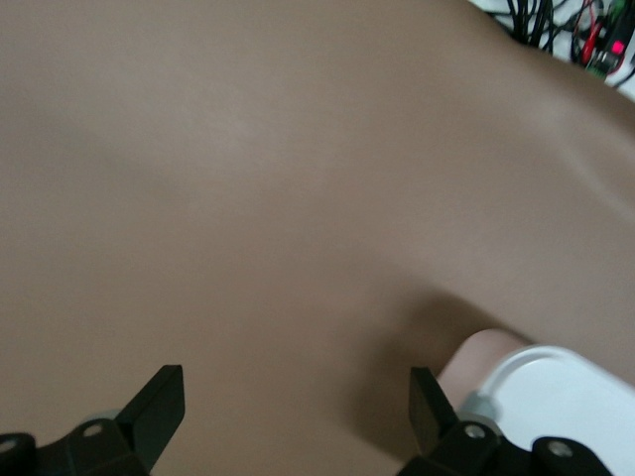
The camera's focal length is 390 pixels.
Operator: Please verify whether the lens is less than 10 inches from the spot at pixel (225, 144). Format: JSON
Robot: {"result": false}
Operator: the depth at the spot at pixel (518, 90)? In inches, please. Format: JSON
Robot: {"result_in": 20.7}
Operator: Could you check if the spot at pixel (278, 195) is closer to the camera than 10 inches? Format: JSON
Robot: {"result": false}
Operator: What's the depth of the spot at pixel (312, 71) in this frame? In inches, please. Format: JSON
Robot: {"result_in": 19.9}
